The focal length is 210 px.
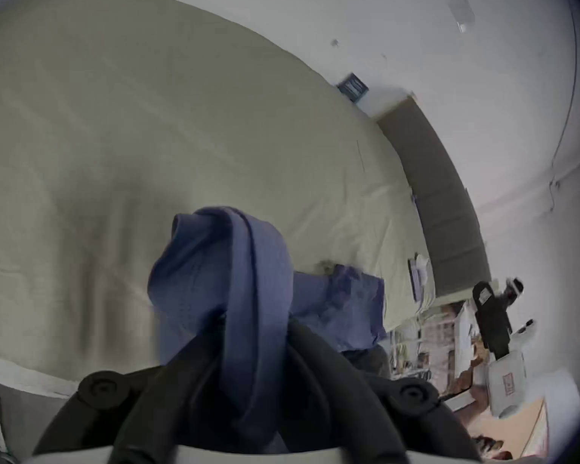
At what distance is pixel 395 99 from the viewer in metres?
1.116

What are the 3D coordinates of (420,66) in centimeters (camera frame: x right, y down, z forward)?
(82.4, -95.2, 87.7)

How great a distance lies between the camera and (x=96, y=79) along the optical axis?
19.5cm

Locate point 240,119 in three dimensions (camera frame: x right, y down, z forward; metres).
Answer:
(-0.099, -0.234, 0.396)

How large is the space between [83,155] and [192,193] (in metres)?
0.174

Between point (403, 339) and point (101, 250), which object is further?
point (403, 339)

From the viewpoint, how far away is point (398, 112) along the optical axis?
1.091m

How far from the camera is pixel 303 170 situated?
47.8 centimetres

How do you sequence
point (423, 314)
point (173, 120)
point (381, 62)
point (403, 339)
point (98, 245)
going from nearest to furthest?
point (98, 245), point (173, 120), point (381, 62), point (403, 339), point (423, 314)

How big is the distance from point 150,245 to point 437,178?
45.70 inches

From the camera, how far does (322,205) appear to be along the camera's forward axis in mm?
487

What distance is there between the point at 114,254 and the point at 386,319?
64.8cm

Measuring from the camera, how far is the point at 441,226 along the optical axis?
2.813 ft

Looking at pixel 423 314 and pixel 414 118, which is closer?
pixel 414 118

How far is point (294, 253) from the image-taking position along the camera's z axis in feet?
1.265

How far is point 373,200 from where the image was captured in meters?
0.688

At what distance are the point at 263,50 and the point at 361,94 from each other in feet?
2.448

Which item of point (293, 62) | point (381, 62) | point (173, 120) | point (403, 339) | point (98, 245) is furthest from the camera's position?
point (403, 339)

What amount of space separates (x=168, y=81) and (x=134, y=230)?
0.307 metres

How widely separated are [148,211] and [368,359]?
55.6 cm

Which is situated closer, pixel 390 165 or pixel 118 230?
pixel 118 230

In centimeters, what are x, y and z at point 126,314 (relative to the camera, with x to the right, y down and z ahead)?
(-18.3, 10.0, 18.6)

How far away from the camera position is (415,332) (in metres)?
1.796
